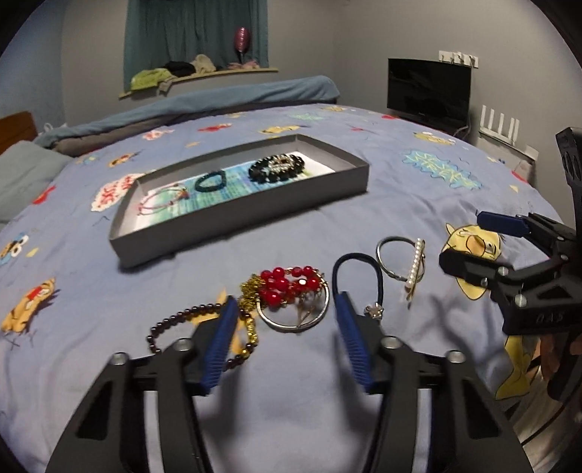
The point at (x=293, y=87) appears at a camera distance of 44in.
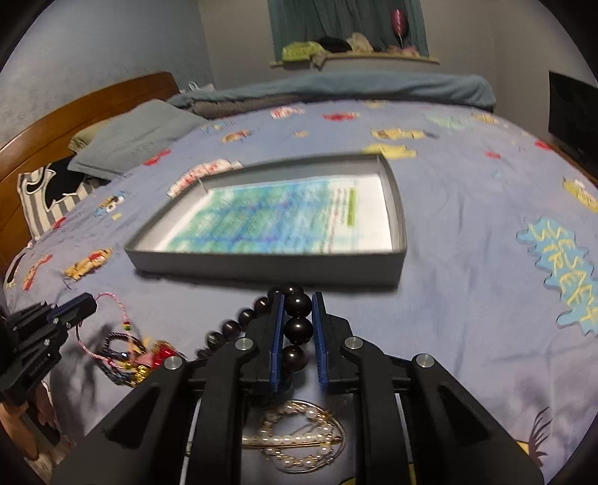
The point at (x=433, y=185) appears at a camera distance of 10in.
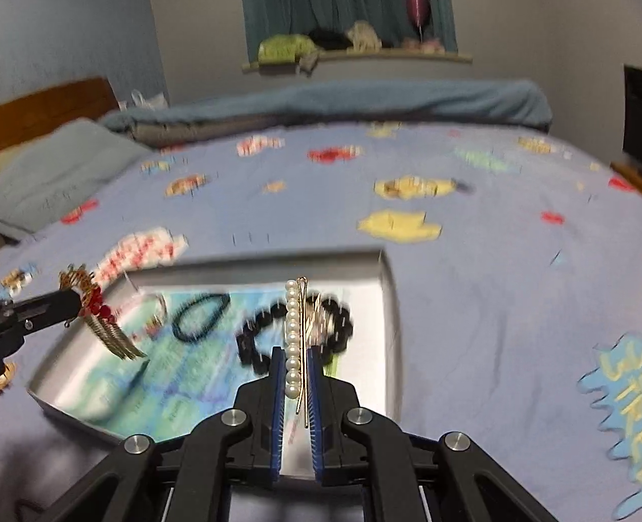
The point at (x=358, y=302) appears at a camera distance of 10in.
